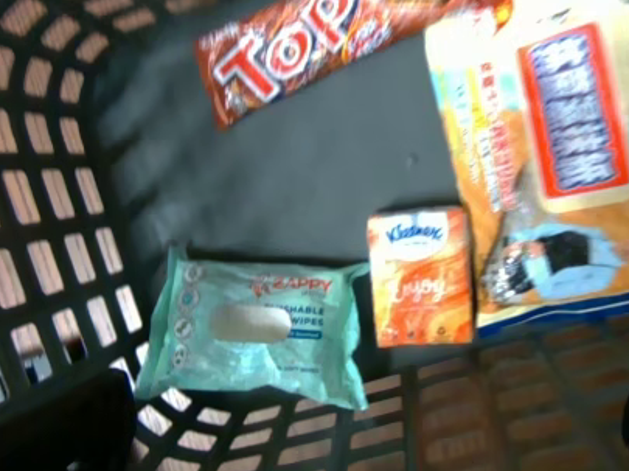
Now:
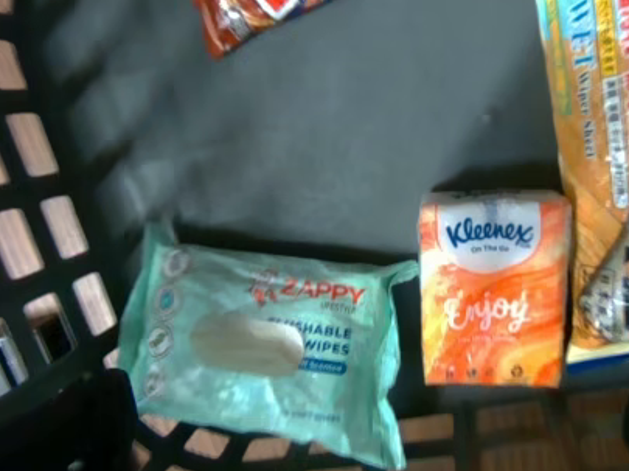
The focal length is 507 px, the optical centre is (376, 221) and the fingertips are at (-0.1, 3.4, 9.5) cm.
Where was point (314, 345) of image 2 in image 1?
[298, 320]
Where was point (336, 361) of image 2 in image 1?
[314, 330]
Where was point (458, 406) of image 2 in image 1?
[404, 369]
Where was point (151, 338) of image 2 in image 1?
[177, 325]
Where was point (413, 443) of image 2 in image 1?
[372, 393]
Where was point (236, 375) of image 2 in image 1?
[242, 345]
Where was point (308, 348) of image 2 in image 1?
[293, 322]
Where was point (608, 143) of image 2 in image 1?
[483, 171]
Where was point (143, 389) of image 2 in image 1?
[171, 363]
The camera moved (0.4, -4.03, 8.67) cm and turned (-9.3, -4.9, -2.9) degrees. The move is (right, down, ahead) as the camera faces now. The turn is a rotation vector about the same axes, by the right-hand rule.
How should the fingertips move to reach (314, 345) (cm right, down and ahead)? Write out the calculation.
Match in image 1: (298, 320)
Lens distortion: small
Corrected for the turn = (298, 320) rotated by (9.3, 4.9, 2.9) degrees = (340, 233)
Shift in y = 233 - 345 = -112 px
Pixels from centre = 233 - 221 = 12 px
Depth = (focal length × move down - pixels from centre × move ahead) / shift = (507 × (-4.03) - 12 × 8.67) / (-112) = (-2043.21 - 104.04) / (-112) = -2147.25 / (-112) = 19.2 cm
Right of the camera = (x - centre x) × depth / focal length = (314 - 376) × 19.2 / 507 = -2.3 cm
Down from the camera = (y - centre y) × depth / focal length = (345 - 221) × 19.2 / 507 = 4.7 cm
Offset = (right, down, depth) - fingertips = (-2.3, 4.7, 19.2) - (-0.1, 3.4, 9.5) = (-2.2, 1.3, 9.7) cm
Would closing now pinch that exact spot? no
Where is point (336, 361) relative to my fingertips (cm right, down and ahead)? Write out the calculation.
Match in image 1: (314, 330)
Lens distortion: small
Corrected for the turn = (314, 330) rotated by (9.3, 4.9, 2.9) degrees = (355, 244)
Shift in y = 244 - 361 = -117 px
Pixels from centre = 244 - 221 = 23 px
Depth = (focal length × move down - pixels from centre × move ahead) / shift = (507 × (-4.03) - 23 × 8.67) / (-117) = (-2043.21 - 199.41) / (-117) = -2242.62 / (-117) = 19.2 cm
Right of the camera = (x - centre x) × depth / focal length = (336 - 376) × 19.2 / 507 = -1.5 cm
Down from the camera = (y - centre y) × depth / focal length = (361 - 221) × 19.2 / 507 = 5.3 cm
Offset = (right, down, depth) - fingertips = (-1.5, 5.3, 19.2) - (-0.1, 3.4, 9.5) = (-1.4, 1.9, 9.7) cm
Would closing now pinch that exact spot? no
